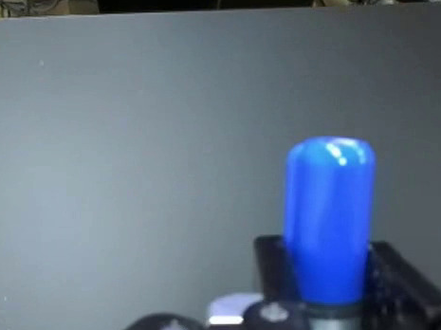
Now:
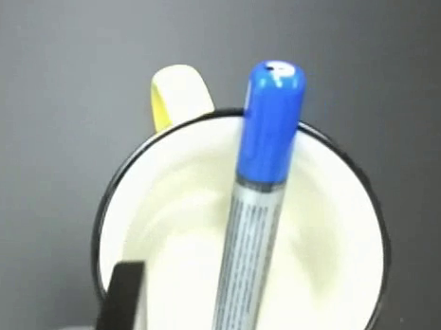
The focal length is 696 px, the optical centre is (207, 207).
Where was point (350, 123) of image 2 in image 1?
out of view
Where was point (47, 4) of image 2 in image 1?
[45, 311]
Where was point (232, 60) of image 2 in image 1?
out of view
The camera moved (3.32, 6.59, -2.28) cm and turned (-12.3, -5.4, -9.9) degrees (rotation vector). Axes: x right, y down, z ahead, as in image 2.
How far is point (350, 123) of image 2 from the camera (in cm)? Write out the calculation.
Match in image 1: out of view, so can't triangulate
Depth by eye ≈ 32.5 cm
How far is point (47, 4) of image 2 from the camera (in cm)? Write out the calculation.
Match in image 1: (45, 311)
Lens distortion: small
Without the rotation = (45, 311) rotated by (12.3, 5.4, 9.9) degrees = (111, 138)
Parallax in y = 138 - 4 = 134 px
Pixels from centre = 138 - 207 = -69 px
Depth = (focal length * move down - pixels from centre * move ahead) / parallax = (696 * 6.59 - (-69) * (-2.28)) / 134 = (4586.64 - 157.32) / 134 = 4429.32 / 134 = 33.1 cm
